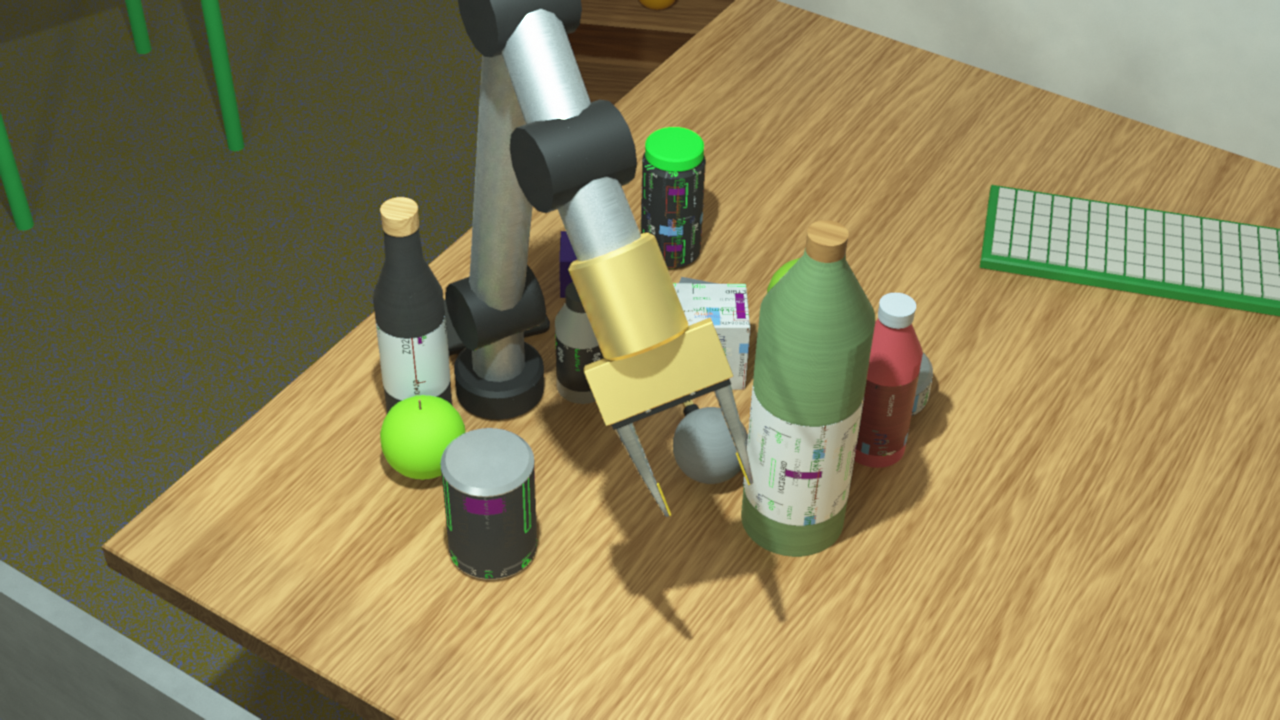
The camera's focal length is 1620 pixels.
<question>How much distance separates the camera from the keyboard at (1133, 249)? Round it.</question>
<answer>5 feet</answer>
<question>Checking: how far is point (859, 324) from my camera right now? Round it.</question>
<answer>4 feet</answer>
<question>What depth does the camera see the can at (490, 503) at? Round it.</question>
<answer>4 feet</answer>
